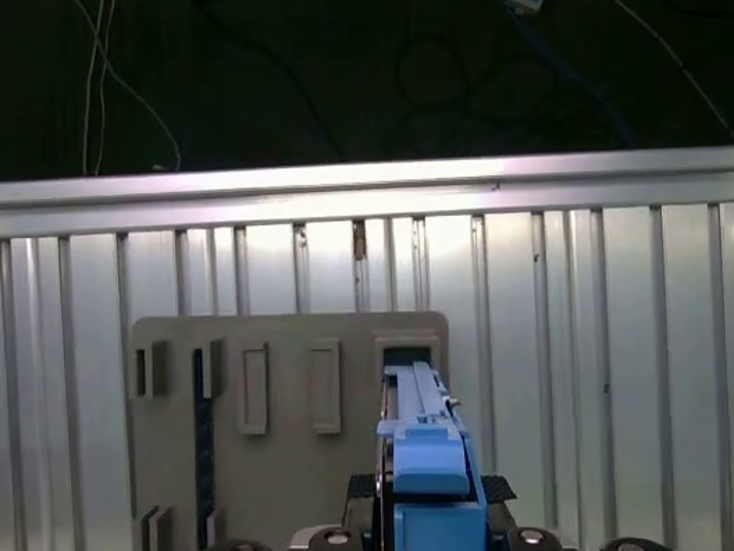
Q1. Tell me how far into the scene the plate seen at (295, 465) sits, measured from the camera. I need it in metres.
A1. 0.360

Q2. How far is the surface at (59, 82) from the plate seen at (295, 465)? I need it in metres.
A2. 1.198

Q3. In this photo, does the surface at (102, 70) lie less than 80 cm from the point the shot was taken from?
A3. No

